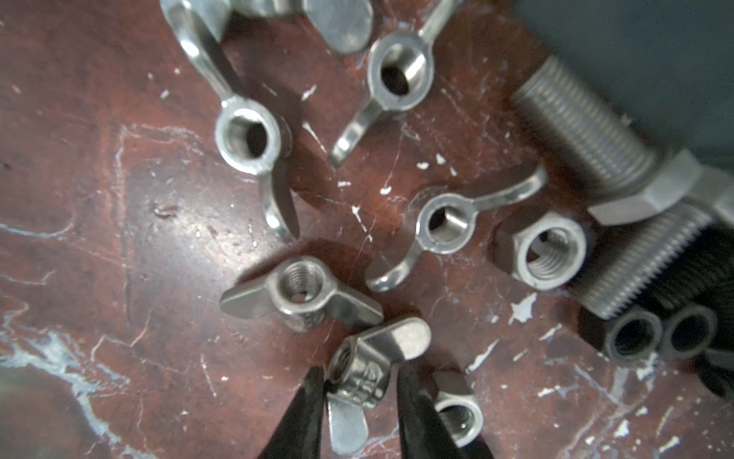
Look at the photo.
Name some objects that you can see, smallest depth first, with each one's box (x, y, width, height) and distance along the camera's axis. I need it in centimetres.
silver hex bolt: [512, 56, 190, 169], 7.4 cm
silver hex bolt: [329, 0, 134, 168], 7.8 cm
silver hex bolt: [161, 0, 138, 242], 8.1 cm
silver hex bolt: [327, 317, 104, 138], 8.8 cm
silver hex bolt: [365, 164, 183, 128], 9.0 cm
silver hex bolt: [219, 256, 164, 76], 9.3 cm
silver hex nut: [495, 207, 92, 84], 9.6 cm
silver hex nut: [428, 371, 55, 77], 10.6 cm

